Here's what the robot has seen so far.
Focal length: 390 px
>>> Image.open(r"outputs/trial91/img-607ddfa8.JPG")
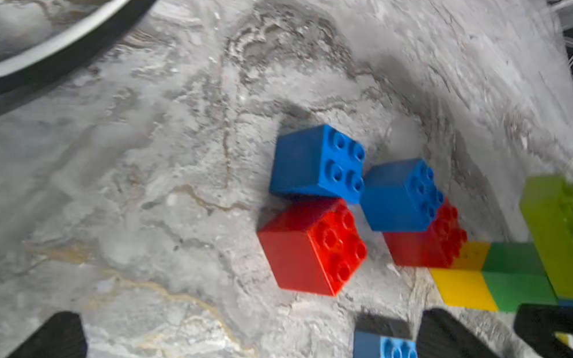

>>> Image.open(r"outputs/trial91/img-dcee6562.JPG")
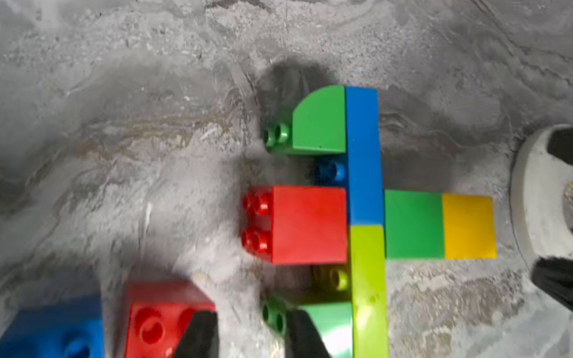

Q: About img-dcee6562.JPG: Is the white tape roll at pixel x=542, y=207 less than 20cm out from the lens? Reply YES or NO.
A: NO.
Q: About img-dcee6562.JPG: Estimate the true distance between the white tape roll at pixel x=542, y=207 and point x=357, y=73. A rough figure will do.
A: Approximately 16cm.
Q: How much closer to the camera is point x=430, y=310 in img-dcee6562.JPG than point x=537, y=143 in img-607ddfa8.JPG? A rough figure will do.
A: 29cm.
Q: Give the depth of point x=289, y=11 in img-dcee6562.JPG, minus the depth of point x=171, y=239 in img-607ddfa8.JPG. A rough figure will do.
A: 4cm.
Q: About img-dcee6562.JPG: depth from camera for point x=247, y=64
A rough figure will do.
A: Approximately 21cm.
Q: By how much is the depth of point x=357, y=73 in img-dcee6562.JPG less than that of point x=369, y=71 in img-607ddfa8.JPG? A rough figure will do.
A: 6cm.
